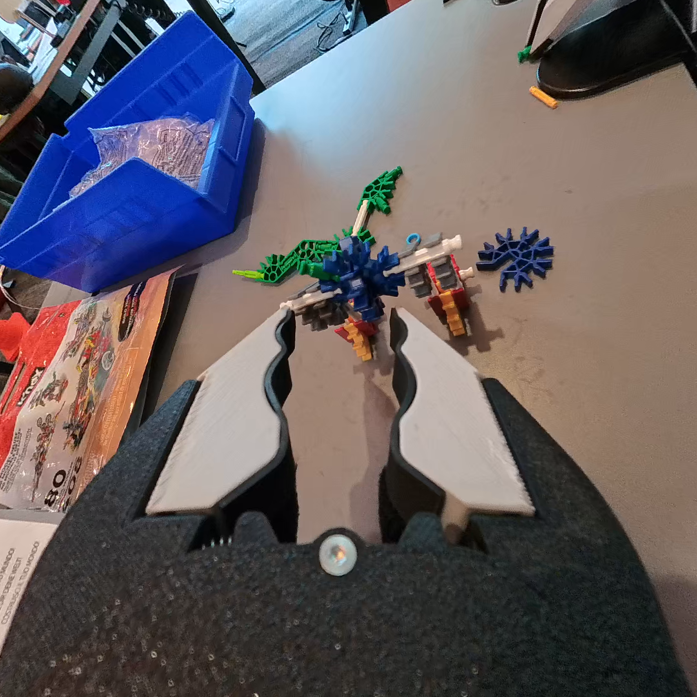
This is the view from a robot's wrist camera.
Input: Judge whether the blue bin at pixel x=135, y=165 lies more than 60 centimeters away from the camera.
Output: No
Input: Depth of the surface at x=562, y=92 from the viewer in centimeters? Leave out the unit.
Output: 20.6
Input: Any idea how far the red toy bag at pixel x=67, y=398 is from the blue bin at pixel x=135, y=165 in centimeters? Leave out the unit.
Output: 26.5
